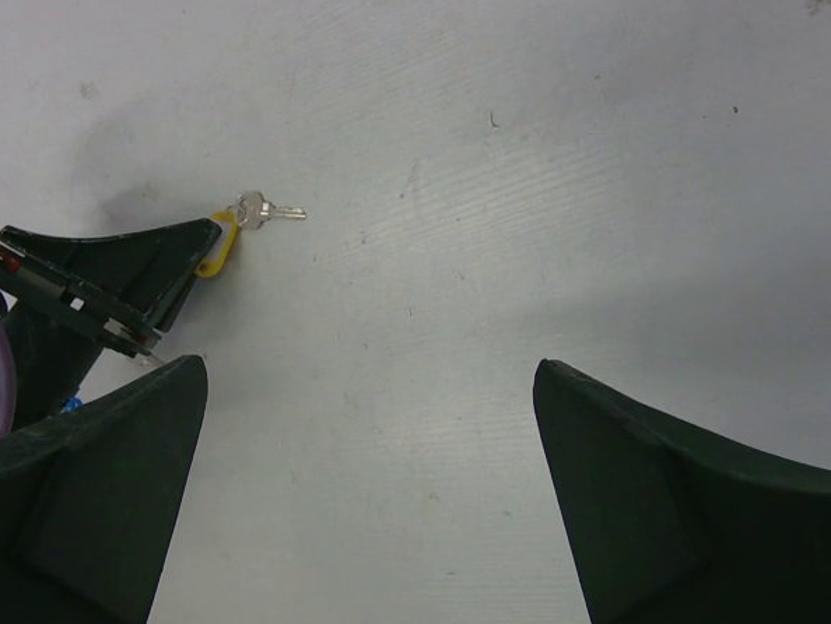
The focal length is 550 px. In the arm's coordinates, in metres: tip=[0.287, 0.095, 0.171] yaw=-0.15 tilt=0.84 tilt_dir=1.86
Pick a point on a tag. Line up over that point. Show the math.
Tag: pixel (223, 245)
Where the gripper would land: (508, 296)
Gap right in the image ≈ -0.188 m
Gap up in the image ≈ 0.025 m
Image right, in the arm's axes = (cos(yaw), sin(yaw)) = (cos(-0.15), sin(-0.15)) = (0.989, -0.149)
Image up, in the arm's axes = (-sin(yaw), cos(yaw)) = (0.149, 0.989)
Move = gap right × image right + gap up × image up = -0.188 × (0.989, -0.149) + 0.025 × (0.149, 0.989) = (-0.182, 0.053) m
New position = tip + move = (0.287, 0.095) + (-0.182, 0.053) = (0.105, 0.148) m
Distance to move = √((-0.182)² + 0.053²) = 0.190 m
Lined up before the move (within 0.02 m)? 0.190 ≥ 0.02, so no
